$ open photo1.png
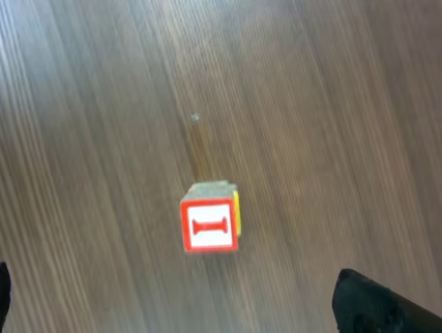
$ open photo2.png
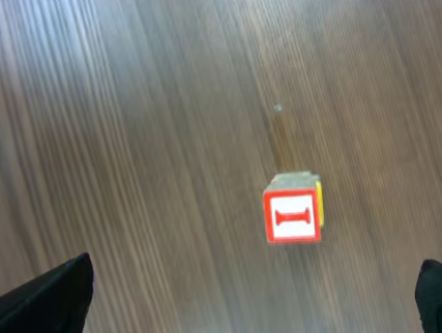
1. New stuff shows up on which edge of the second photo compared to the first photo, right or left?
left
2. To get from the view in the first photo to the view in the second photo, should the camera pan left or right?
left
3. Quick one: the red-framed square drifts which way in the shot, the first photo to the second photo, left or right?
right
